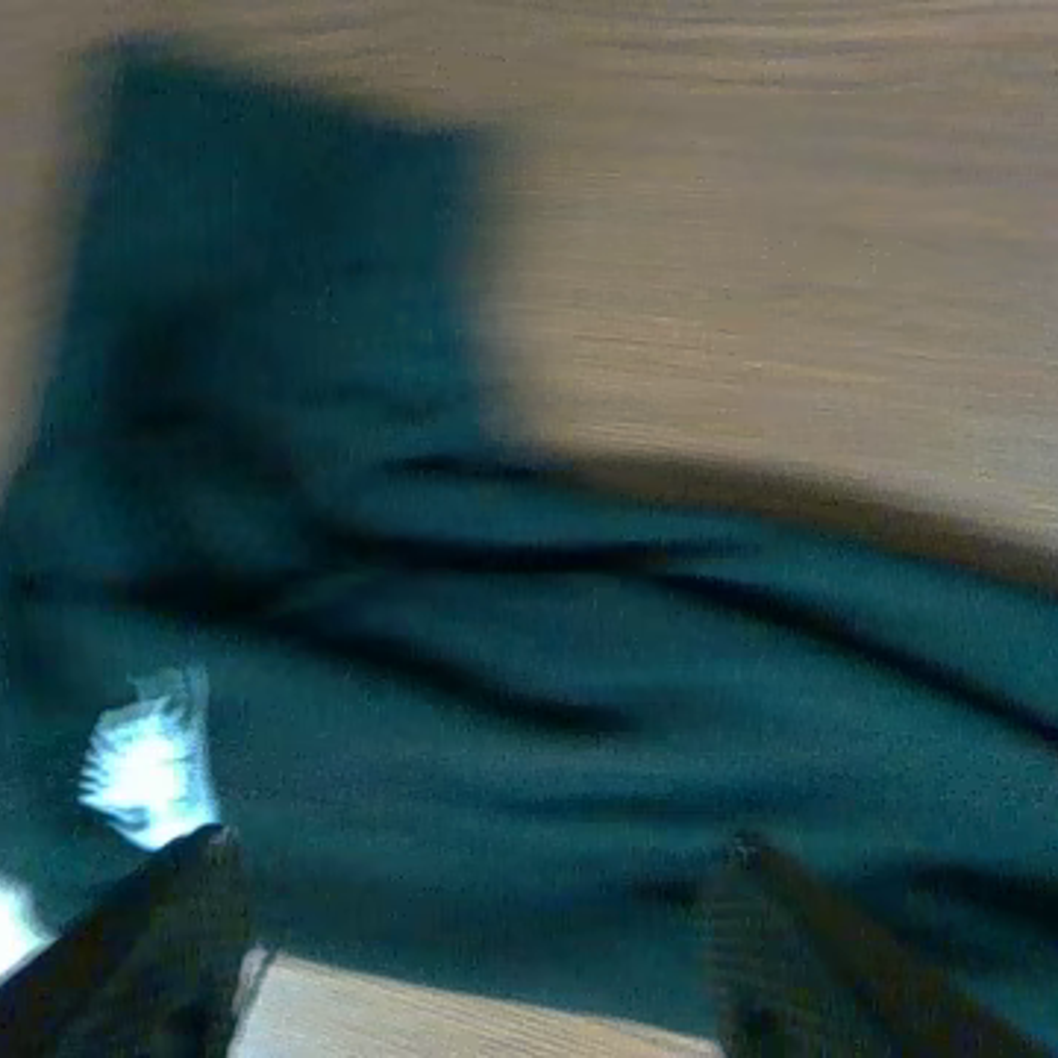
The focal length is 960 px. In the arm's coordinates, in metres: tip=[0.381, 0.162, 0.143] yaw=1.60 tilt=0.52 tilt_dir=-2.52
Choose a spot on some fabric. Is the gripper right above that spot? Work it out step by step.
Fabric: at (553, 677)
Going straight down, the gripper lands at: (648, 675)
Error right in the image ≈ -0.022 m
Error up in the image ≈ -0.001 m
Image right, in the arm's axes = (cos(yaw), sin(yaw)) = (cos(1.60), sin(1.60)) = (-0.029, 1.000)
Image up, in the arm's axes = (-sin(yaw), cos(yaw)) = (-1.000, -0.029)
Move = error right × image right + error up × image up = -0.022 × (-0.029, 1.000) + (-0.001) × (-1.000, -0.029) = (0.002, -0.022) m
Target = tip + move = (0.381, 0.162) + (0.002, -0.022) = (0.383, 0.140) m
Distance to move = √(0.002² + (-0.022)²) = 0.022 m
Lined up (within 0.02 m)? 0.022 ≥ 0.02, so no
